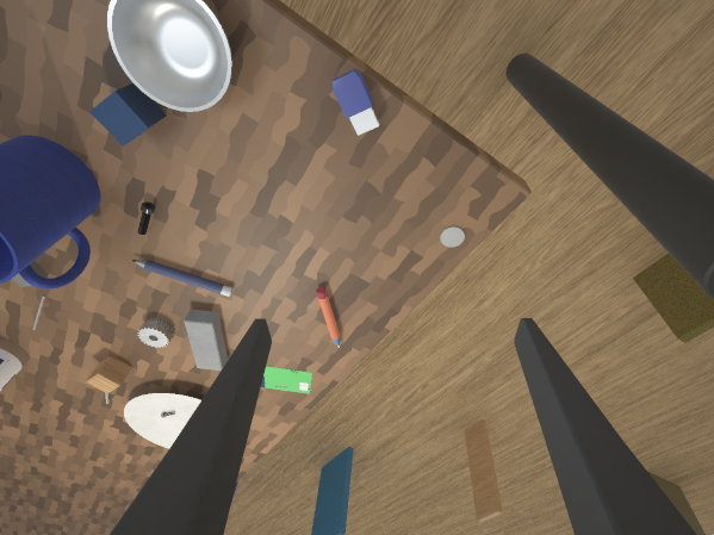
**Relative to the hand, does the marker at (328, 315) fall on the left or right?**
left

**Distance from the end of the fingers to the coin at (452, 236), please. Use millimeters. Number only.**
298

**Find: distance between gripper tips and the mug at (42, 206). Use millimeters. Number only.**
362

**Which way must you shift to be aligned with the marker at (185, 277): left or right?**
left

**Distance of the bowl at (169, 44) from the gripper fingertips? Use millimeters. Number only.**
316

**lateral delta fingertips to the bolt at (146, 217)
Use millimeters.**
244 to the left

